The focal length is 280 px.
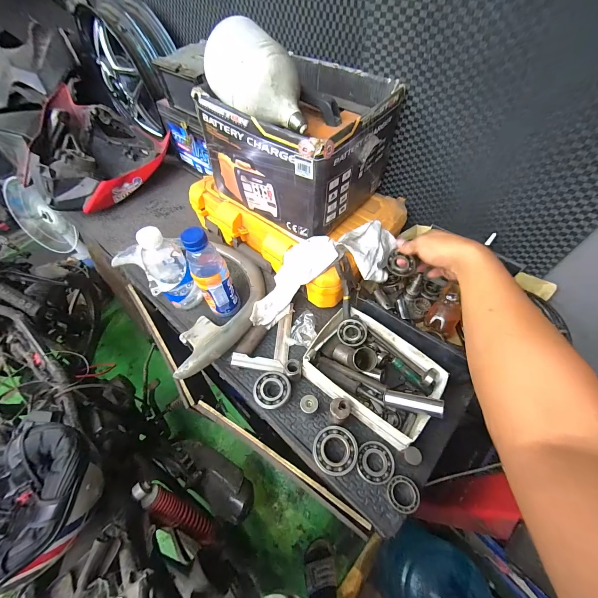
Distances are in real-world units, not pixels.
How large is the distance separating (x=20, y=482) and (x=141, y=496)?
220mm

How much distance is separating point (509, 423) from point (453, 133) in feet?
1.60

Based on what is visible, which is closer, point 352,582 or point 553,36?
point 553,36

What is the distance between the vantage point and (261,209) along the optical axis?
0.57 metres

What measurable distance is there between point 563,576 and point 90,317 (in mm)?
1874

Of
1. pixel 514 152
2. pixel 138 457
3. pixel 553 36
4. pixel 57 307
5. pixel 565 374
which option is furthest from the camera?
pixel 57 307

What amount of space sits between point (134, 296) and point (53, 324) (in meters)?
0.74

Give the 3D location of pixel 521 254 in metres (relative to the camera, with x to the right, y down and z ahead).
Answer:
(0.450, -0.090, 0.570)

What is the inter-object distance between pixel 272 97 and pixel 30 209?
1873 millimetres

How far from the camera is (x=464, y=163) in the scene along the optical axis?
1.736ft

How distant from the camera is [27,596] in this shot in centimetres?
51.4

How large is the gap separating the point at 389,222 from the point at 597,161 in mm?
313

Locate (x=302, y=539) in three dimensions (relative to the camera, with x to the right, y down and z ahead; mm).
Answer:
(14, 942, 1103)

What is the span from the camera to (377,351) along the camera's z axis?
0.54 m

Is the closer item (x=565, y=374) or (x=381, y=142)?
(x=565, y=374)

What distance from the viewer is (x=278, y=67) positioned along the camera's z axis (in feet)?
1.34

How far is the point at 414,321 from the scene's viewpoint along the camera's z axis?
0.59 metres

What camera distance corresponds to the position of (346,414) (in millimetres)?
434

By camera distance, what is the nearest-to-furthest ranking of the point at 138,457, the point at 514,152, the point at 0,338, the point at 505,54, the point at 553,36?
the point at 553,36 → the point at 505,54 → the point at 514,152 → the point at 0,338 → the point at 138,457

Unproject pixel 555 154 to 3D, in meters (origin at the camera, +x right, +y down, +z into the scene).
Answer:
(0.395, -0.223, 0.434)

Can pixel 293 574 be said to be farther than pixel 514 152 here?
Yes

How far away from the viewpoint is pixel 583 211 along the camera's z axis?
0.46 m

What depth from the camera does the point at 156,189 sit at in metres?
0.87
